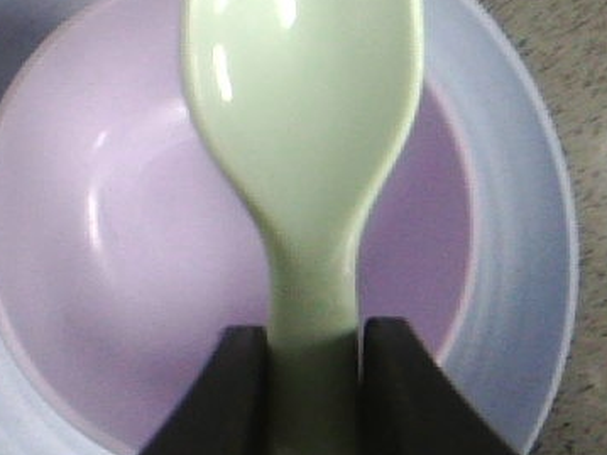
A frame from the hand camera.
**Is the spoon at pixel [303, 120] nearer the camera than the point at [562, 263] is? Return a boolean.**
True

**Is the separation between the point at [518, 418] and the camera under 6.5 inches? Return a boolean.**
False

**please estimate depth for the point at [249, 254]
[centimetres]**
26.5 centimetres.

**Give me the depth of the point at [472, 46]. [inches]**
11.3 inches.

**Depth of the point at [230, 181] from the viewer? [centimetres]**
12.0 centimetres.

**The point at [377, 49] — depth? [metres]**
0.126 metres.

